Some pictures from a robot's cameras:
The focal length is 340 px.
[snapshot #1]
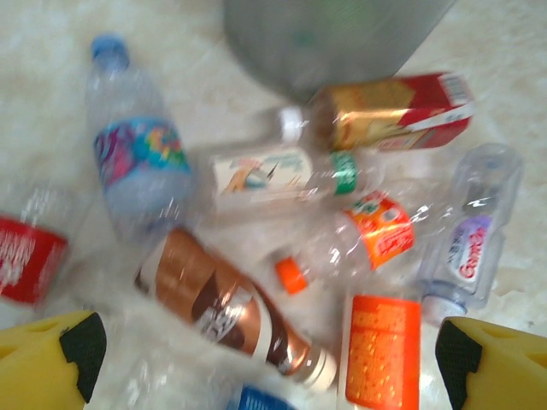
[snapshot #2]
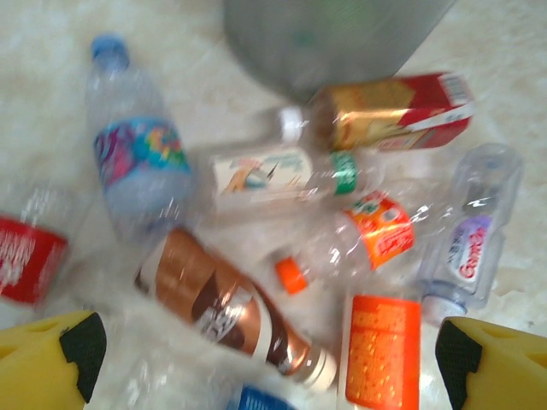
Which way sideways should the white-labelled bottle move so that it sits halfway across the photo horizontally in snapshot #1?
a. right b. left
b. left
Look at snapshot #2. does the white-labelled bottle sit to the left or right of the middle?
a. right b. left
a. right
